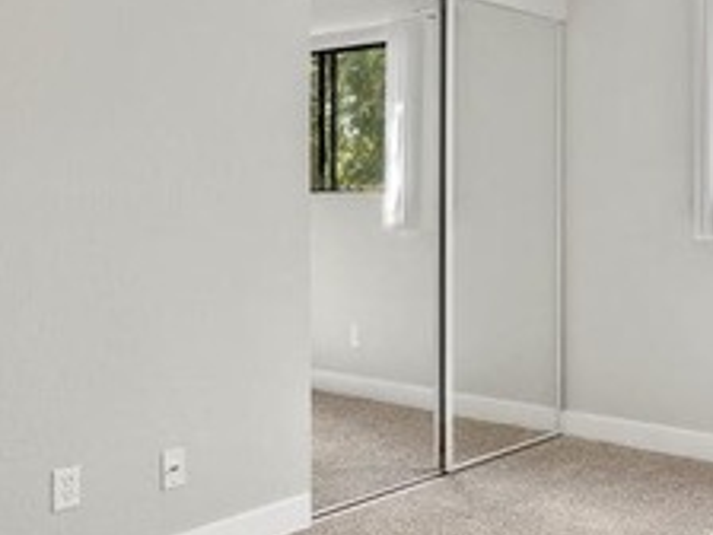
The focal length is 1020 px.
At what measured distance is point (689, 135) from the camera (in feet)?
14.4

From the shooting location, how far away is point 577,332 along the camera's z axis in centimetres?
496

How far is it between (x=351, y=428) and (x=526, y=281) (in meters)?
1.13

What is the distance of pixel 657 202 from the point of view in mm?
4566

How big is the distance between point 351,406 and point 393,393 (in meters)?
0.21

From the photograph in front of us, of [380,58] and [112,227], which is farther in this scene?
[380,58]

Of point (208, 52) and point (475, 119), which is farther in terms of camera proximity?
point (475, 119)

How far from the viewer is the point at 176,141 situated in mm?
3485

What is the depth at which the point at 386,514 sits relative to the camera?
13.0 feet

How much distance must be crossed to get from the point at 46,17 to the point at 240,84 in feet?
2.20

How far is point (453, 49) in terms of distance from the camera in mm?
4380

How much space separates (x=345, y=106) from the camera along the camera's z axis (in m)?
4.10

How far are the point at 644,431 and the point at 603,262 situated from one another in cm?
83

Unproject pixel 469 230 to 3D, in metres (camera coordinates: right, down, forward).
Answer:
(0.51, -0.16, 4.50)

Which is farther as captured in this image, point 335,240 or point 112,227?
point 335,240

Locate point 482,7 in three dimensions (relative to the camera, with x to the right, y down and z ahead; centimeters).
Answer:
(57, -117, 454)

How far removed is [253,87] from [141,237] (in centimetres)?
66

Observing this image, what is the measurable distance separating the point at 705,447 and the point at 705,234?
0.99m

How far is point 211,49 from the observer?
3563 millimetres

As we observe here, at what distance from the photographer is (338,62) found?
410 cm

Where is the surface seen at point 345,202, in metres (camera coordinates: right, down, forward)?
(-0.02, -0.26, 4.14)
